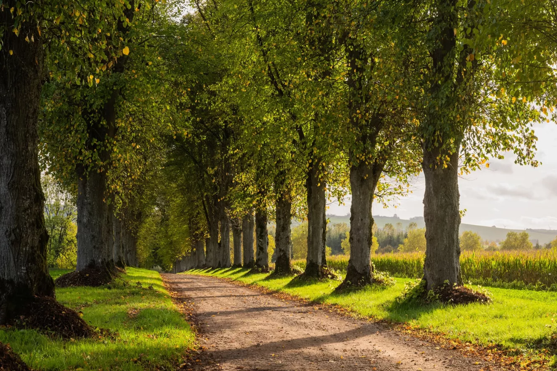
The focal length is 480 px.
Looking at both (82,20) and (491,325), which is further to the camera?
(491,325)

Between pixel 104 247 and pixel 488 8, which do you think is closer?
pixel 488 8

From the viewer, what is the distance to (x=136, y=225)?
52905 millimetres

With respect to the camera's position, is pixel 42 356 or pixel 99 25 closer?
pixel 42 356

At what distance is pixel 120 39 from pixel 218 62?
14816 millimetres

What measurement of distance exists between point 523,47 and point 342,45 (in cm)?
862

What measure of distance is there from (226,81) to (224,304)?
40.8ft

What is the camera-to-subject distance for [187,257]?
78992mm

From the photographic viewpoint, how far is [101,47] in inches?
377

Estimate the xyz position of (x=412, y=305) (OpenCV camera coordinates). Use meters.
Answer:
(3.94, 3.53, 14.09)

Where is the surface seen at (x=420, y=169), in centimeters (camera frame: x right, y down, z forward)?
(666, -74, 2252)

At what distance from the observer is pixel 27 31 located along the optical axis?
9.40 meters

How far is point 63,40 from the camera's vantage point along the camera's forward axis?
29.3 ft

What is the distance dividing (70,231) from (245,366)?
67357mm

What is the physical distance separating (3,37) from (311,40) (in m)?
12.5

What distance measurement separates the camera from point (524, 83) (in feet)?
37.9

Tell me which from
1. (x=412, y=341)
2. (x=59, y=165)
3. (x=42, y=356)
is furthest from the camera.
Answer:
(x=59, y=165)

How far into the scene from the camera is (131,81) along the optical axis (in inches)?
726

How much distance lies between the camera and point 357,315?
1432 centimetres

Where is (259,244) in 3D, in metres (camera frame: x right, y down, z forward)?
(-1.30, 4.05, 33.30)

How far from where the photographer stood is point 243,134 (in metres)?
23.8

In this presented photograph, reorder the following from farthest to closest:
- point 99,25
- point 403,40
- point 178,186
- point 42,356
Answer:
1. point 178,186
2. point 403,40
3. point 99,25
4. point 42,356

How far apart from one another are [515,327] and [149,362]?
25.5ft
